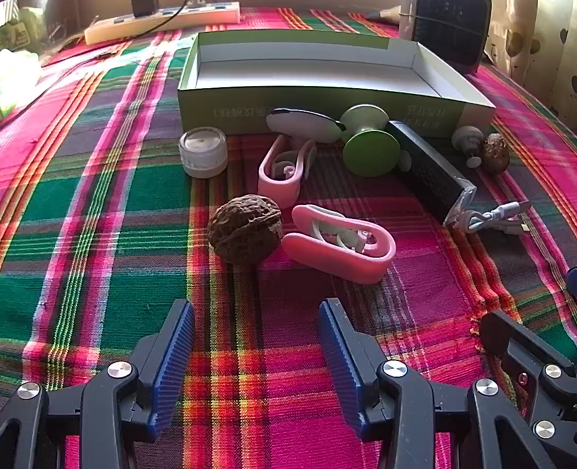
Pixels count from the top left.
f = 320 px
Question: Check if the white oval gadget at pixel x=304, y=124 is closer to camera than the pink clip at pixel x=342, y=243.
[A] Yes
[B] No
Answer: B

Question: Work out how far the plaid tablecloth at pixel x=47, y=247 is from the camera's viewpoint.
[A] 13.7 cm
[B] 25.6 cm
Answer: A

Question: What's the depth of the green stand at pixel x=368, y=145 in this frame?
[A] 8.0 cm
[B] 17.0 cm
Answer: B

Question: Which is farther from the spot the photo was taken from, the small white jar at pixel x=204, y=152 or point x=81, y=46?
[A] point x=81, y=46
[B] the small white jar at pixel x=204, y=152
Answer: A

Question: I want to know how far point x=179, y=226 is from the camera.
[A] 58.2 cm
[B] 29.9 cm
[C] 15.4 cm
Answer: C

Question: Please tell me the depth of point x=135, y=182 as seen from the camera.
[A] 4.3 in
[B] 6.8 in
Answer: B

